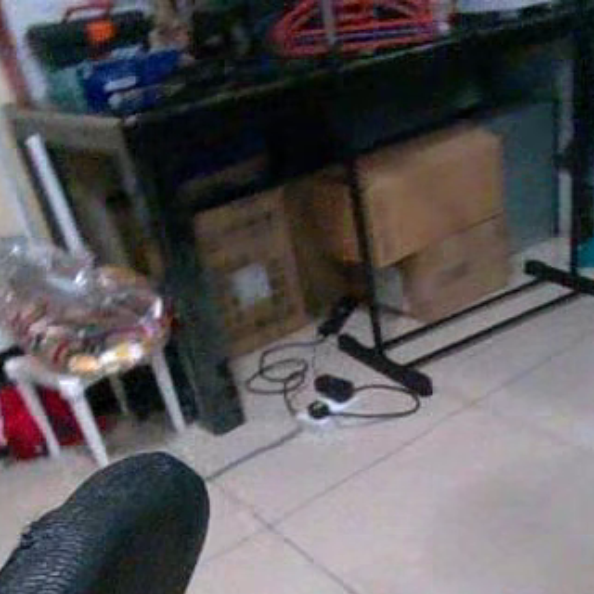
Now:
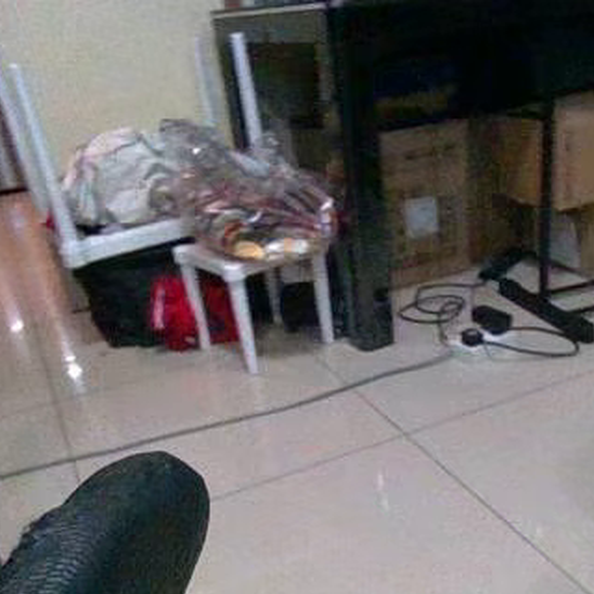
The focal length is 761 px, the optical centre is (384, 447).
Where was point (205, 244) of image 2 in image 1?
[36, 359]
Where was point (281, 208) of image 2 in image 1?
[108, 317]
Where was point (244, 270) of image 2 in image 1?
[82, 383]
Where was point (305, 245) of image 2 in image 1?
[140, 350]
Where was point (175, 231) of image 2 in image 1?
[1, 342]
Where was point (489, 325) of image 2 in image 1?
[333, 394]
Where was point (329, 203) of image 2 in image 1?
[157, 303]
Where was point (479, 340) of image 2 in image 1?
[325, 413]
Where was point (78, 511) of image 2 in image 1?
on the gripper
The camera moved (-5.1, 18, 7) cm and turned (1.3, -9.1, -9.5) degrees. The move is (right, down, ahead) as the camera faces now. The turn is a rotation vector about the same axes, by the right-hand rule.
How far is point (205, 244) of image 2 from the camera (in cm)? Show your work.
Same point in image 1: (36, 359)
Lens distortion: small
Corrected for the turn = (36, 359) rotated by (-1.3, 9.1, 9.5) degrees = (190, 337)
Disparity in y = 337 - 244 = 93 px
Pixels from centre = 337 - 447 = -110 px
Depth = (focal length * move down - pixels from centre * move ahead) / disparity = (761 * 18 - (-110) * 7) / 93 = (13698 - (-770)) / 93 = 14468 / 93 = 155.6 cm
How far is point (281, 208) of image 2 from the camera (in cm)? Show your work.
Same point in image 1: (108, 317)
Lens distortion: small
Corrected for the turn = (108, 317) rotated by (-1.3, 9.1, 9.5) degrees = (261, 308)
Disparity in y = 308 - 208 = 100 px
Pixels from centre = 308 - 447 = -139 px
Depth = (focal length * move down - pixels from centre * move ahead) / disparity = (761 * 18 - (-139) * 7) / 100 = (13698 - (-973)) / 100 = 14671 / 100 = 146.7 cm
